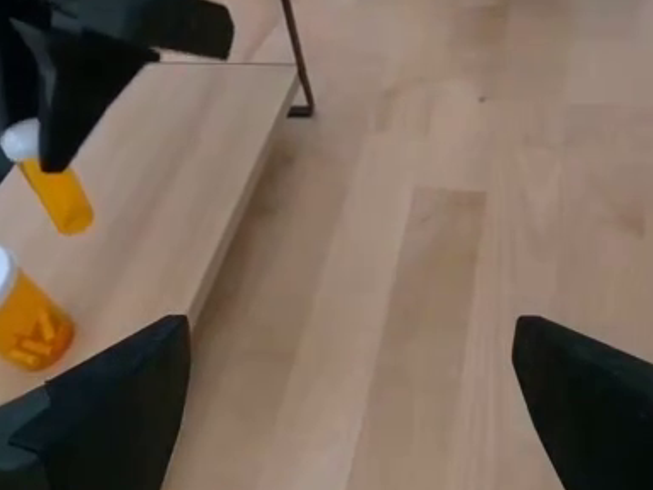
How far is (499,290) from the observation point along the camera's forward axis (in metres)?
0.330

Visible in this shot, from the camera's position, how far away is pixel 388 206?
381 mm

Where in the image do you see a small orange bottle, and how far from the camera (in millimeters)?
(60, 194), 286 millimeters

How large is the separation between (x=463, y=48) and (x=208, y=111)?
221mm

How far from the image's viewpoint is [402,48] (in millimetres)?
481

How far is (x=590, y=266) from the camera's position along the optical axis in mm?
330

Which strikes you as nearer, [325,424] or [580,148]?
[325,424]

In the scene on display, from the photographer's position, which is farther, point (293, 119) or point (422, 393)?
point (293, 119)

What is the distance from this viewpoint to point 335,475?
28.3 cm

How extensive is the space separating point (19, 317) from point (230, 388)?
12.1 centimetres

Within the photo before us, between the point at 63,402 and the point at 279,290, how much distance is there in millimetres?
288

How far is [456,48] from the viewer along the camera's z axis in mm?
468

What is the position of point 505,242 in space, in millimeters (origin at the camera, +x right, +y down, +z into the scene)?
(111, -1, 349)

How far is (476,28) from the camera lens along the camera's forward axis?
1.576 ft

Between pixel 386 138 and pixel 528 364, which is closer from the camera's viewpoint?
pixel 528 364

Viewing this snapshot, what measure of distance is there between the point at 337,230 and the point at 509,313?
0.123 m

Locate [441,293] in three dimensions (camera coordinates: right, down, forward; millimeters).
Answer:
(69, 29, 336)

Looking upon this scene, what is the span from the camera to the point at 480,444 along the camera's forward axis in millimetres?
281
